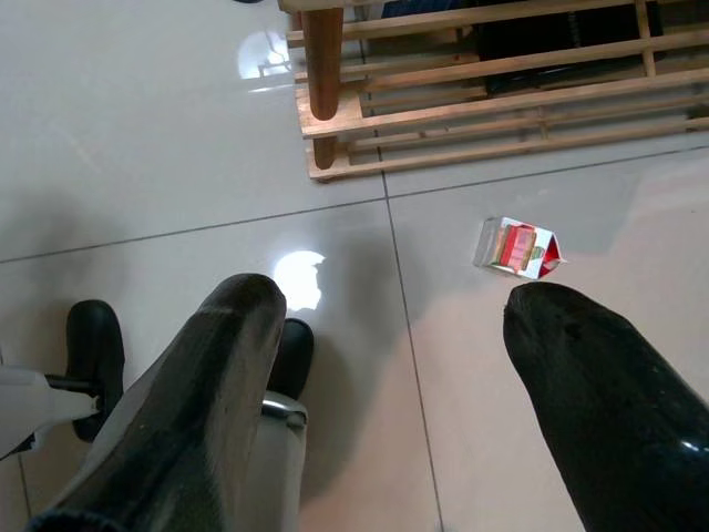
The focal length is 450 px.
How far away does the point at x=419, y=429 sit from the point where this was shot?
[1] 25.6 inches
[2] 13.0 inches
[3] 3.3 inches
[4] 6.6 inches
1
Could you estimate how far the point at x=116, y=307 is from the camera?
[1] 70.4 inches
[2] 41.9 inches
[3] 25.0 inches
[4] 118.1 inches
3
How far are the point at x=116, y=307 and the point at x=117, y=292 from each other?
0.9 inches
Can you estimate how far the point at x=586, y=402 is from the point at x=533, y=116?
[1] 25.1 inches
[2] 63.6 inches
[3] 40.0 inches
[4] 101.1 inches
1
distance camera the point at x=586, y=402
[1] 1.6 inches
[2] 8.3 inches
[3] 4.8 inches
[4] 2.8 inches
4
Who is nearer to the camera, the point at x=612, y=397 or the point at x=117, y=292?
[1] the point at x=117, y=292
[2] the point at x=612, y=397
2
